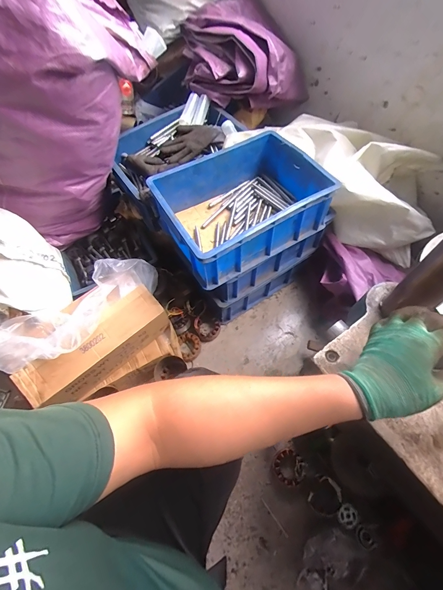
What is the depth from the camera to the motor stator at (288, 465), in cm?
75.8
